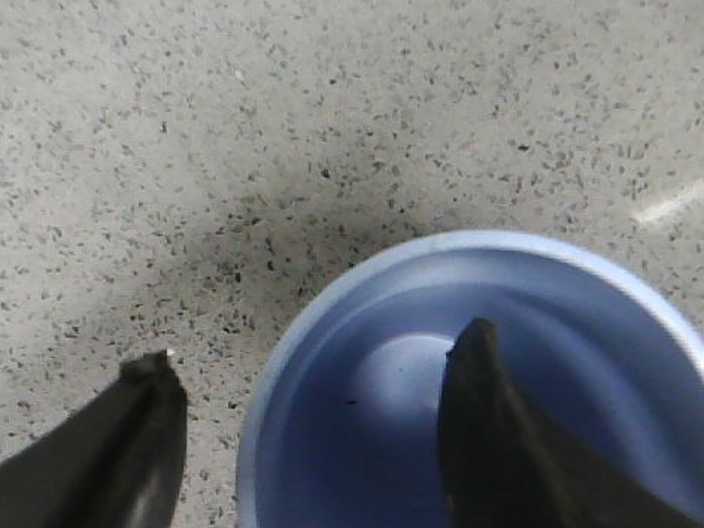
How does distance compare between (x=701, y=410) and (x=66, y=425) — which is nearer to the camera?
(x=66, y=425)

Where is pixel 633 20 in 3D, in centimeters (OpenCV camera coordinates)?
(8.7, -7.6, 23.1)

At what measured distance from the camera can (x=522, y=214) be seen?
22.4 centimetres

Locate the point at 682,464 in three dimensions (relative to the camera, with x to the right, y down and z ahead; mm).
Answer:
(54, 33, 124)

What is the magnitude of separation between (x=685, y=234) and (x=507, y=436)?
151 millimetres

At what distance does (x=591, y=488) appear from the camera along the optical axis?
82 millimetres

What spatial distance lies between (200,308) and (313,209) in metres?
0.046

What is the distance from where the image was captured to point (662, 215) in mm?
224

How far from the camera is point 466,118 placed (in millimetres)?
228

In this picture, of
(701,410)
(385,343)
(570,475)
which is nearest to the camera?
(570,475)

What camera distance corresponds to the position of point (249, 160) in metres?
0.227

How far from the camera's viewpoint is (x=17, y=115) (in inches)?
9.01

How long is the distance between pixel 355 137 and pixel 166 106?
0.200 ft

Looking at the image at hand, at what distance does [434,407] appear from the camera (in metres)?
0.189

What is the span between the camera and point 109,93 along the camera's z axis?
0.229m

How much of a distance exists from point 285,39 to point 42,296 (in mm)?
110

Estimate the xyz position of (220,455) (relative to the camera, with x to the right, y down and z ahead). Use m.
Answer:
(-0.039, 0.056, 0.216)

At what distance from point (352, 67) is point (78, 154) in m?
0.091

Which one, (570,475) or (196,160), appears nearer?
(570,475)

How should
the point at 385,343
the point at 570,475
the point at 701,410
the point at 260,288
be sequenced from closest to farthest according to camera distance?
the point at 570,475 → the point at 701,410 → the point at 385,343 → the point at 260,288

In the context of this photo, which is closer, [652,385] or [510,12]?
[652,385]

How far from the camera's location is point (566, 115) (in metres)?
0.228

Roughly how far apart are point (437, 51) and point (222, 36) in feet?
0.225
